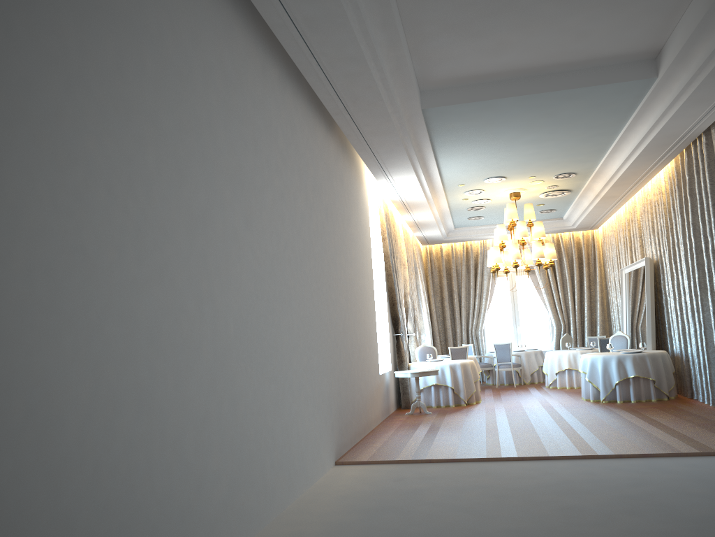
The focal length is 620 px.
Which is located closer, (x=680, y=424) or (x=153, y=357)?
(x=153, y=357)

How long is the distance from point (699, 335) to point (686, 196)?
7.60 ft

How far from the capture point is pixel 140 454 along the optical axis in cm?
321

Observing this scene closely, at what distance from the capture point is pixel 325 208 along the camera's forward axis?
769 centimetres

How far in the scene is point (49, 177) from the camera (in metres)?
2.70

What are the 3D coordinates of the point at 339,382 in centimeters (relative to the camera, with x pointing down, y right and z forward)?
(141, -22, 763)

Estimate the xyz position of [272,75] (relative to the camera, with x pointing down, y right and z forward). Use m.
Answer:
(-1.87, -0.82, 6.00)

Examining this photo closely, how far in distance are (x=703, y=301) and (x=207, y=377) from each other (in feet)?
28.4

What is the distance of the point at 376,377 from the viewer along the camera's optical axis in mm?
10144

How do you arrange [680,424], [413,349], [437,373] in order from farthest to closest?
[413,349] → [437,373] → [680,424]

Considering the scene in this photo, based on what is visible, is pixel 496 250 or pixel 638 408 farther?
pixel 496 250

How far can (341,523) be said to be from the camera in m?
4.79

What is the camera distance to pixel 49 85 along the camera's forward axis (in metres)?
2.75

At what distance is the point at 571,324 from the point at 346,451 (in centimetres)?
1136

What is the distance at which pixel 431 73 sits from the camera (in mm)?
7635

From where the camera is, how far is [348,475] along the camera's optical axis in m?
6.51

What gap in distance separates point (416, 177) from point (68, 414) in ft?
27.9

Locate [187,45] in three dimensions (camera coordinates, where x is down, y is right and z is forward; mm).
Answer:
(-1500, -1146, 4175)

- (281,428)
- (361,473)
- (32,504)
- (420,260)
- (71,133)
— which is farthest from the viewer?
(420,260)

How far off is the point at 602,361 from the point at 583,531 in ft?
24.5

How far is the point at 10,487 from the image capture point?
2331 mm

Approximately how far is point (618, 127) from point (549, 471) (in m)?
5.69

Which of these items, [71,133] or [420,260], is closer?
[71,133]
